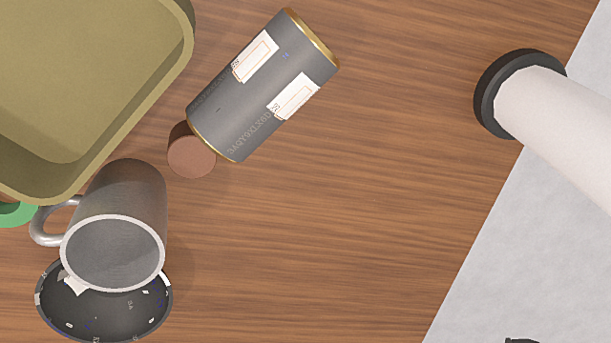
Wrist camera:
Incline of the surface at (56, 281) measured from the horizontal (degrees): 52°
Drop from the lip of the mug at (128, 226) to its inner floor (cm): 9.7 centimetres
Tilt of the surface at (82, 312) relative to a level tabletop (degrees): 50°
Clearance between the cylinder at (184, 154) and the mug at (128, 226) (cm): 2.1 centimetres
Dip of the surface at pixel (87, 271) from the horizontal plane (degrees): 90°
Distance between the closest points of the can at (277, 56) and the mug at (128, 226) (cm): 6.5 centimetres
